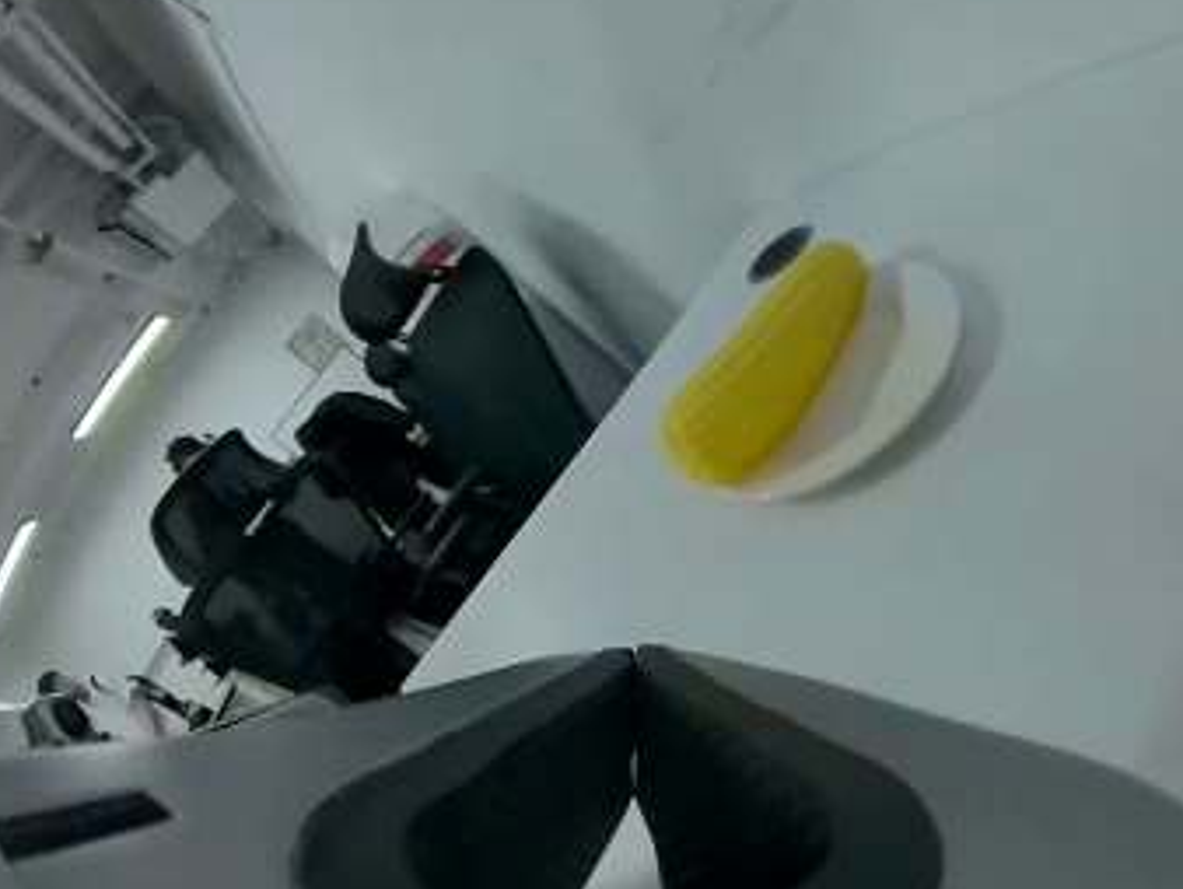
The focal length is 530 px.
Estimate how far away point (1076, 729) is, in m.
0.09
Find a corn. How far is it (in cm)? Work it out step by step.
Pixel: (757, 386)
Edge pixels: (735, 329), (810, 397)
Apparent size = sqrt((810 - 735)^2 + (397 - 329)^2) = 101 px
Physical size ≈ 5.1 cm
Distance = focal length * physical size / apparent size = 530 * 5.1 / 101 = 26.8 cm
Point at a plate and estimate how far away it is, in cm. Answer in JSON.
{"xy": [897, 355], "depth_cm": 23.4}
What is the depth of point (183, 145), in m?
2.42
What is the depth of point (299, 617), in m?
0.93
